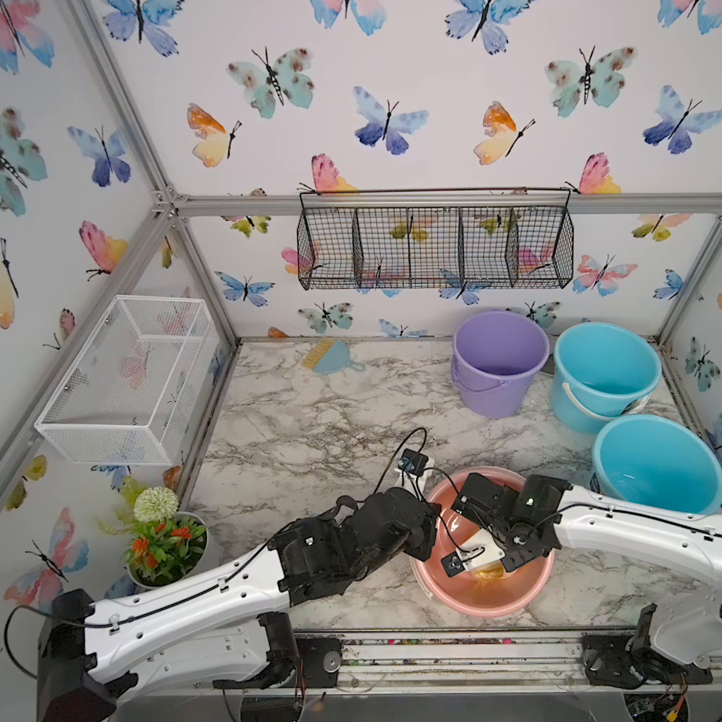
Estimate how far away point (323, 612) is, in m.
0.813
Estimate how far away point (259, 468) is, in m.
0.992
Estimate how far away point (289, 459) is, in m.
1.008
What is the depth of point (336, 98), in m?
0.825
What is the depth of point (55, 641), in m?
0.458
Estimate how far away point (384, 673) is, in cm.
74.7
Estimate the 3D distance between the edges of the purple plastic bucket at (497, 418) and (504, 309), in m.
0.257
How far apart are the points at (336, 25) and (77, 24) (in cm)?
39.8
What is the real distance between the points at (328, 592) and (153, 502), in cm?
42.4
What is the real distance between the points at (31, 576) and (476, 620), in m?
0.688
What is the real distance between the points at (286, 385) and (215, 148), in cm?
53.3
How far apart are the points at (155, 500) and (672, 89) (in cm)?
115.3
